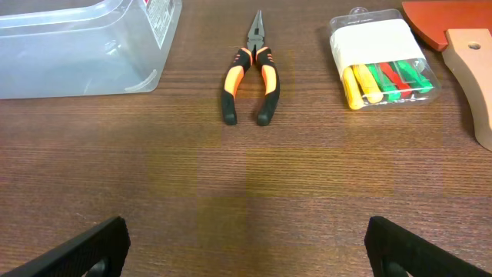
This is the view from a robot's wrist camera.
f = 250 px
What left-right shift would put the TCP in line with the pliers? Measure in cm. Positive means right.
+1.2
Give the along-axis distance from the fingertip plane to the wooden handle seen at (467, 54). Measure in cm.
16.4
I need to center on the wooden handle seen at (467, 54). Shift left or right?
right
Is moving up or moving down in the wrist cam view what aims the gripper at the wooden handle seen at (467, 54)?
up
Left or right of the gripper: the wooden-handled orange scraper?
right
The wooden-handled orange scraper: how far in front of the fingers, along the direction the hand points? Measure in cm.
20.3
